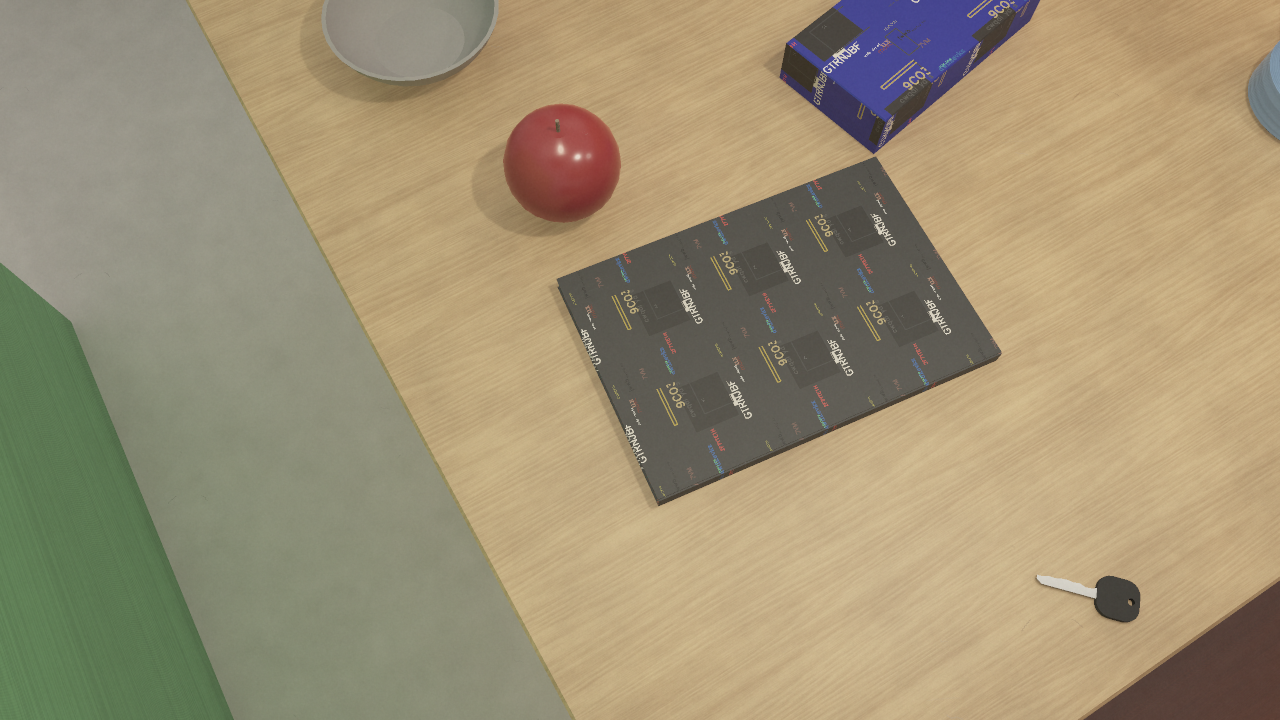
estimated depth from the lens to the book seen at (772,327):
25 inches
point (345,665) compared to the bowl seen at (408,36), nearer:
The bowl seen at (408,36)
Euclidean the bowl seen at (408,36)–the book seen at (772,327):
14 inches
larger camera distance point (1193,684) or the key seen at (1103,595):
Point (1193,684)
